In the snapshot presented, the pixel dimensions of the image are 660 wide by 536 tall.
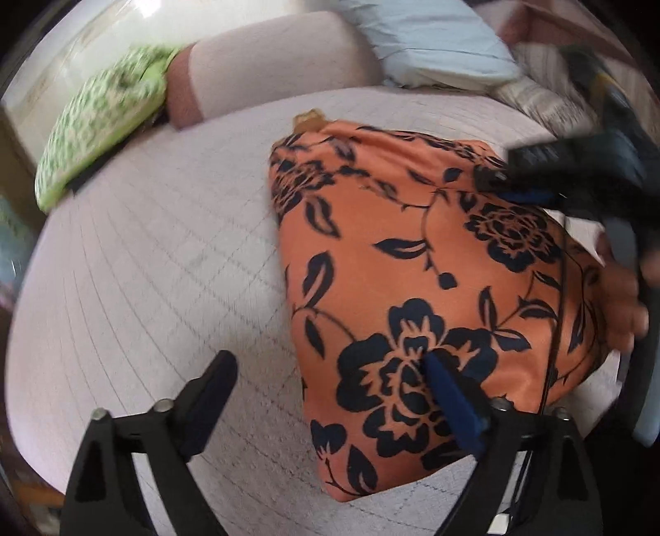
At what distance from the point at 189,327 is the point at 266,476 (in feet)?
0.408

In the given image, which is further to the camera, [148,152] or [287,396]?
[148,152]

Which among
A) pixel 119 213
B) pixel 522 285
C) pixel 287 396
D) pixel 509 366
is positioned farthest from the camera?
pixel 119 213

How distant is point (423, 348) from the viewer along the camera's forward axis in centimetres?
10.4

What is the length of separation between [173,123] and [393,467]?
71.7 centimetres

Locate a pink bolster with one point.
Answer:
[272, 62]

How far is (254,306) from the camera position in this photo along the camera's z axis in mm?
182

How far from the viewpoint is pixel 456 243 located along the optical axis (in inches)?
5.31

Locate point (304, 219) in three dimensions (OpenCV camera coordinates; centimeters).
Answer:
(-1.4, -3.3, 13.9)

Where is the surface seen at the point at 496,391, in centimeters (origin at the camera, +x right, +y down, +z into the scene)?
(7.5, 5.0, 9.0)

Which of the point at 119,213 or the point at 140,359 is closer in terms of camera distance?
the point at 140,359

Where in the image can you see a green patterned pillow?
(99,124)

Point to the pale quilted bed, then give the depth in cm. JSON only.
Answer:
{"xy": [144, 268], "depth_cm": 21.9}

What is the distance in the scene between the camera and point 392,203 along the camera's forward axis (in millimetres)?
149

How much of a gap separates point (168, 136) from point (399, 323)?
2.071ft

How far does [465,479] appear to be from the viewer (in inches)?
4.05

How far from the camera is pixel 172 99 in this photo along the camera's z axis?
0.398 m

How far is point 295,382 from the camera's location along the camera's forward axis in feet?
0.493

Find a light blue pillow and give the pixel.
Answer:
[433, 45]

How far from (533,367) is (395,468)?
80mm

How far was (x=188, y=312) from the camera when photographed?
18.6 cm
